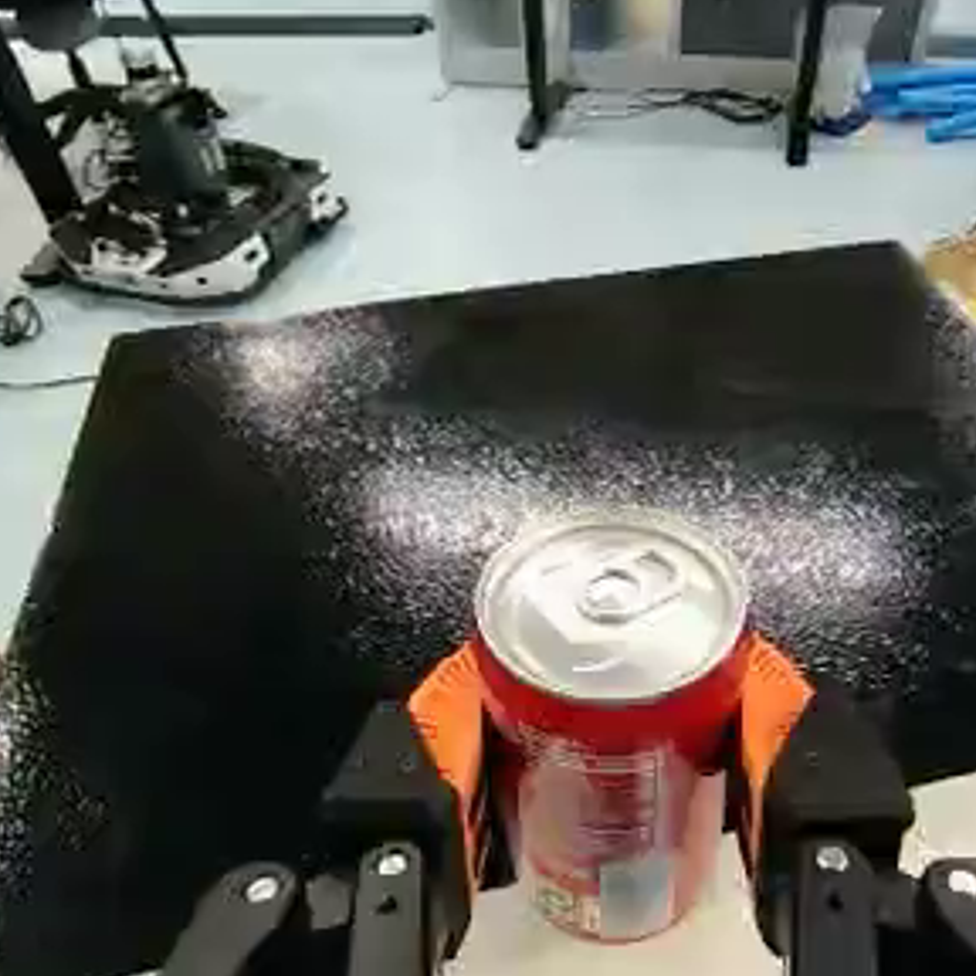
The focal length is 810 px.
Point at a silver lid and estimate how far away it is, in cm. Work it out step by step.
Position in the image: (615, 604)
Endpoints: (476, 606), (747, 606)
Span in pixels = 747 − 476 = 271 px
True span ≈ 5.5 cm
Distance from the camera = focal length × true span ÷ span in pixels = 810 × 5.5 ÷ 271 = 16.4 cm
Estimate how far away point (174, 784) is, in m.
0.258
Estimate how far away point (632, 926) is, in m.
0.210
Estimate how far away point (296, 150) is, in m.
2.641
